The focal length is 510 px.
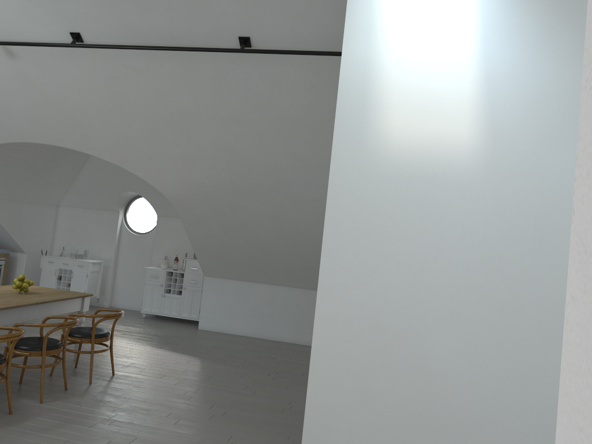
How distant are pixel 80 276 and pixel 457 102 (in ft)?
26.6

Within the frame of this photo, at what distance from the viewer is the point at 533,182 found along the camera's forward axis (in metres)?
3.16

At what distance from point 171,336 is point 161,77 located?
4.21m

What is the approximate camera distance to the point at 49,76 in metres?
6.02

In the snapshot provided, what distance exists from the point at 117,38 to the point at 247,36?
1.45 metres

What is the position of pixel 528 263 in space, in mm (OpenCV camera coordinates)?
(1415, 349, 3124)

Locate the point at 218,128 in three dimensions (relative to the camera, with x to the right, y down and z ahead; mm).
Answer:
(-919, -935, 6099)

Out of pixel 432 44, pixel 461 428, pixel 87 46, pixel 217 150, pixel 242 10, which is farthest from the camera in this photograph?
pixel 217 150

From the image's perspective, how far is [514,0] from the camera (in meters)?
3.27

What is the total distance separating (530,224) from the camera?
10.3ft

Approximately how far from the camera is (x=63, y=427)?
419 cm

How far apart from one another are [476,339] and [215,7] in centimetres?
374

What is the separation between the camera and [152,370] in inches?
238

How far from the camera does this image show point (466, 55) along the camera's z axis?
10.8 ft

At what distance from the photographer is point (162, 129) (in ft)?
20.7

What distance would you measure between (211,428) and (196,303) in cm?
470

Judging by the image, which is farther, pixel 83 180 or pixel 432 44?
pixel 83 180

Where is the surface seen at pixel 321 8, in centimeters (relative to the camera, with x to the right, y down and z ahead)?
(23, -181, 469)

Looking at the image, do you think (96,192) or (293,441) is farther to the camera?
(96,192)

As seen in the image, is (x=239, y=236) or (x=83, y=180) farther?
(x=83, y=180)

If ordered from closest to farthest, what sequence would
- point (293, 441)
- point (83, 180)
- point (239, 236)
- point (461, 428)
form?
point (461, 428)
point (293, 441)
point (239, 236)
point (83, 180)

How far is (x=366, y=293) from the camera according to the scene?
3300 mm

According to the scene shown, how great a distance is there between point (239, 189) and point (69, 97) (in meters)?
2.37
